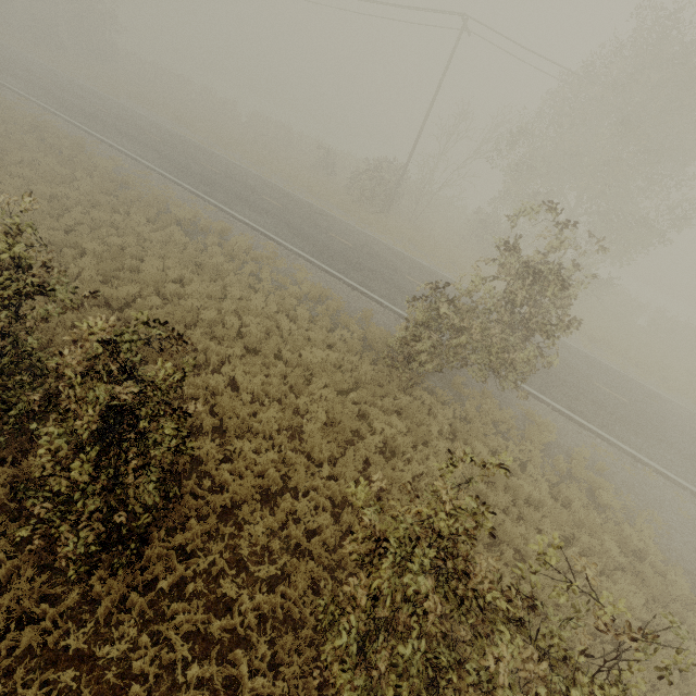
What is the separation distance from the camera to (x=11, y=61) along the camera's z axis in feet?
84.0

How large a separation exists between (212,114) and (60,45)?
16.2 m

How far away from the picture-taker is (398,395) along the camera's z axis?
10.6 metres

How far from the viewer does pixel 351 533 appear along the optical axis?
3.86m

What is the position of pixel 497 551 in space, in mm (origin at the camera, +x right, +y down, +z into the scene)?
(3471, 4733, 8078)

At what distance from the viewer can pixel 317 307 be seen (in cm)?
1349

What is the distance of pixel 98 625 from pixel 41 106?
2833 centimetres

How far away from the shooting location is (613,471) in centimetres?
1155

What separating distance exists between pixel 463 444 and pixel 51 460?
9.70 metres

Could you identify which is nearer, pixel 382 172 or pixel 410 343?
pixel 410 343

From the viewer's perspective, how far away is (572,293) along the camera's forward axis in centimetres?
1004

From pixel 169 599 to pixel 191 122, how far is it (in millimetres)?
33214

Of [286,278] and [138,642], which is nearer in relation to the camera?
[138,642]

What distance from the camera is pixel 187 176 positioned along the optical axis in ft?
63.2

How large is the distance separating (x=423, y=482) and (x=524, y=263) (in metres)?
6.44

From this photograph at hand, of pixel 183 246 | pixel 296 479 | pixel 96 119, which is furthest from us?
pixel 96 119

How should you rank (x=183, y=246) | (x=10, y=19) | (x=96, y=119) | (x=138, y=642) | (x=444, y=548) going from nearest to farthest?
(x=444, y=548) < (x=138, y=642) < (x=183, y=246) < (x=96, y=119) < (x=10, y=19)

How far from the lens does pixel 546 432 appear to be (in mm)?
11430

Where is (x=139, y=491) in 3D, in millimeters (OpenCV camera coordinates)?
(-2730, 1875, 4562)

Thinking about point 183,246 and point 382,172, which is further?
point 382,172

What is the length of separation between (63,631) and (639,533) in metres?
12.7
